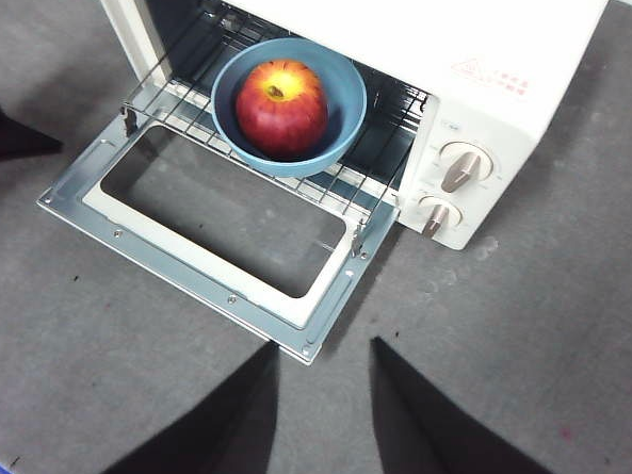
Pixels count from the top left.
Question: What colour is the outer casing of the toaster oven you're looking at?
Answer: The toaster oven's casing is white.

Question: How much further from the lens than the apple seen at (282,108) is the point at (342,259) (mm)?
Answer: Approximately 64 millimeters.

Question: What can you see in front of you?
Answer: I see a small toaster oven with its door open on a grey surface, and food in a container sitting on its wire rack.

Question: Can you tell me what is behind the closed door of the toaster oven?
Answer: The door isn't closed; it's open.

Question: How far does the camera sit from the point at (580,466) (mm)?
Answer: Approximately 387 millimeters.

